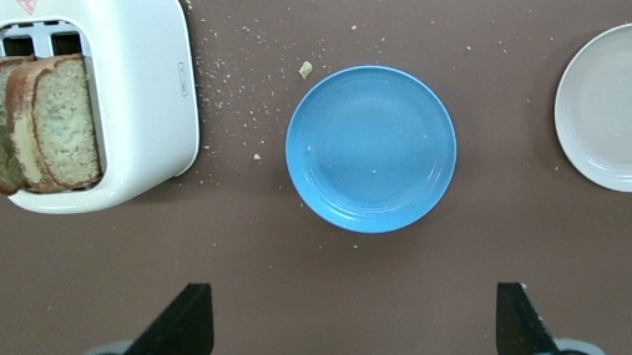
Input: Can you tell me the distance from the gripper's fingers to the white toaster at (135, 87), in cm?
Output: It measures 36 cm.
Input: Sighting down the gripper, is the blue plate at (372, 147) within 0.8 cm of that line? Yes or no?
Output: no
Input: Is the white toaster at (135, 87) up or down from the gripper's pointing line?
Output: You'd move up.
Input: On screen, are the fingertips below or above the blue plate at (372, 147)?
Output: In the photo, the fingertips are below the blue plate at (372, 147).
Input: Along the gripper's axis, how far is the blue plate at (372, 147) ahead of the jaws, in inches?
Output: About 16 in along the axis.
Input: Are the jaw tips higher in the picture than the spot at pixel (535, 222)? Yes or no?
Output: No.
